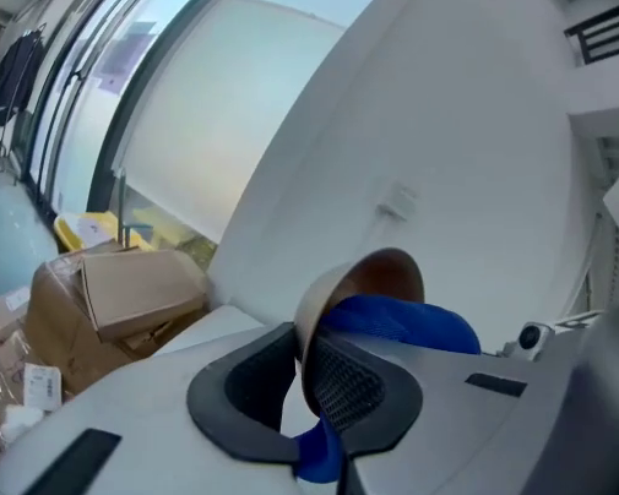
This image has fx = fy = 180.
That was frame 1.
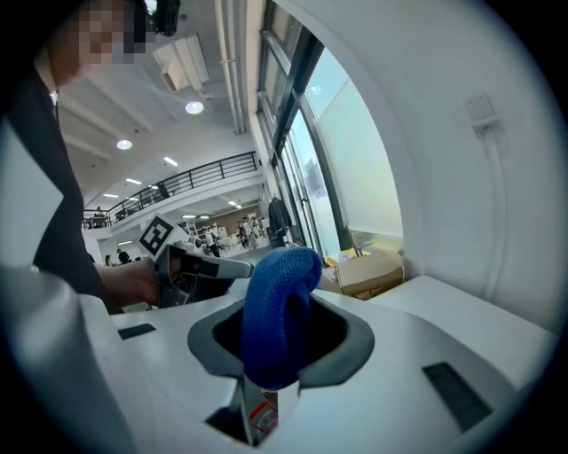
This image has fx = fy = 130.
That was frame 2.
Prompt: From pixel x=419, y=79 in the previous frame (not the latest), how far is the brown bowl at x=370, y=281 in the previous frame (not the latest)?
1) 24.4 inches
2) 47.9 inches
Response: 1

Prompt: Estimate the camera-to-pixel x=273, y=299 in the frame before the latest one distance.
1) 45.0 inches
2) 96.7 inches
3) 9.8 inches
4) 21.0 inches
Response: 4

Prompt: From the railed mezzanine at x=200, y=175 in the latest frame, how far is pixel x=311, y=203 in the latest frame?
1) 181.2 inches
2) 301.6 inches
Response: 1

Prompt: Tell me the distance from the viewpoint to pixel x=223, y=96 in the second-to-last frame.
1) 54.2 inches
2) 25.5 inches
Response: 2

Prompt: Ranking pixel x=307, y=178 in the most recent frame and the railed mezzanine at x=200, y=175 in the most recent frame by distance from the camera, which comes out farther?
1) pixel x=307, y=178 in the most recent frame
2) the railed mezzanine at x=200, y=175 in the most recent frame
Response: 2

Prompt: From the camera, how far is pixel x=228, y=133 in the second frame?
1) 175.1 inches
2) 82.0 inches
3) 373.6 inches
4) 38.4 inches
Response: 1

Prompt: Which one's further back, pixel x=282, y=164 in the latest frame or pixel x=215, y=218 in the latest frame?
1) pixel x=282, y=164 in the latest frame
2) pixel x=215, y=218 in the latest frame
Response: 2

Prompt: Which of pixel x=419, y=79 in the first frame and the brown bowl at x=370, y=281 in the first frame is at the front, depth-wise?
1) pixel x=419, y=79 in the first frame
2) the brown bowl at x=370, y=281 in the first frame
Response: 2

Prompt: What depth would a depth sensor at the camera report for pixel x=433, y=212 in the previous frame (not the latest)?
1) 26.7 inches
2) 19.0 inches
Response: 2

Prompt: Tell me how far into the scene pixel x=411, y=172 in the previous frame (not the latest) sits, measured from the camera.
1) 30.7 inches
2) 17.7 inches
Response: 2

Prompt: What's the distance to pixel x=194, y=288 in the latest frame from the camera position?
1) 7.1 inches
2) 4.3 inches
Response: 1

